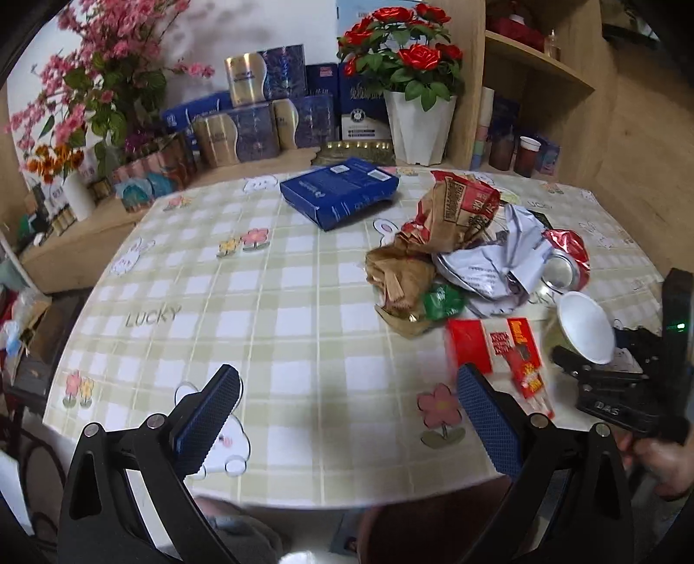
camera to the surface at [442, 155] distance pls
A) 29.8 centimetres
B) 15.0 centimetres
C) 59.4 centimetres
C)
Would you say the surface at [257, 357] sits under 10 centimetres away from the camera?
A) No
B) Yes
A)
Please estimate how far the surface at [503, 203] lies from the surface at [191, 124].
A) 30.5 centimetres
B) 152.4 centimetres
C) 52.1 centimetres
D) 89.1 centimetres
D)
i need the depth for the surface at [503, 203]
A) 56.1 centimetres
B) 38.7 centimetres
B)
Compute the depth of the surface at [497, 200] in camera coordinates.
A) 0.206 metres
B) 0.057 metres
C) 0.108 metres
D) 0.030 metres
A)
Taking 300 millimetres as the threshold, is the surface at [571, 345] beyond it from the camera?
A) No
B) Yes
A)
